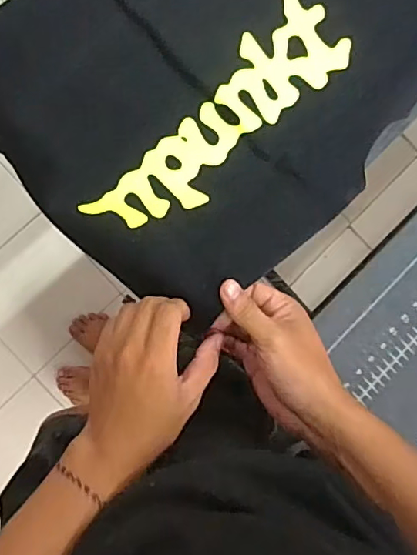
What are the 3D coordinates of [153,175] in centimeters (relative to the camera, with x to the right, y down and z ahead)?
(-5.6, -10.5, 50.4)

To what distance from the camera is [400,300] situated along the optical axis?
24.04 inches

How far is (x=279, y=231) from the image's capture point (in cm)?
48.7

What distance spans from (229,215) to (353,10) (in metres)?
0.28

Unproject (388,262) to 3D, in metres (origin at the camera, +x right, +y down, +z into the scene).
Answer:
(0.202, -0.022, 0.607)

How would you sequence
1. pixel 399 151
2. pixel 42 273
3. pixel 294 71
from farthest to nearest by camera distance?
pixel 399 151, pixel 42 273, pixel 294 71

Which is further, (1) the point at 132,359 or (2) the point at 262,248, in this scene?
(2) the point at 262,248

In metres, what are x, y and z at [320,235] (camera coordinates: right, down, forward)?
(0.325, -0.132, 1.549)

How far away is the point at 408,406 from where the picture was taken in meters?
0.62

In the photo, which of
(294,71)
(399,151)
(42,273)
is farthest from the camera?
(399,151)

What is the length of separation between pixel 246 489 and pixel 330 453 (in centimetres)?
6.7

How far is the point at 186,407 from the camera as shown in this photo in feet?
1.39

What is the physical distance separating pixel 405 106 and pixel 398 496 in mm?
391

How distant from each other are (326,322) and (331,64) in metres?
0.28

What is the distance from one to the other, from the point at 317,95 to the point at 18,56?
31.7cm

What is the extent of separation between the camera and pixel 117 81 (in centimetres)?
49.1

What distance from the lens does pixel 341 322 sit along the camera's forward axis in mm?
598

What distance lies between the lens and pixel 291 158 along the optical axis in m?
0.52

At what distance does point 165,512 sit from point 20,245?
1120 mm

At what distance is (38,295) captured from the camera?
1364 millimetres

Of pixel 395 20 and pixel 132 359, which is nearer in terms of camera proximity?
pixel 132 359

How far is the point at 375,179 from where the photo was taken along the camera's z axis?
5.449ft

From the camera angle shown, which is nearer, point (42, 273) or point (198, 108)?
point (198, 108)
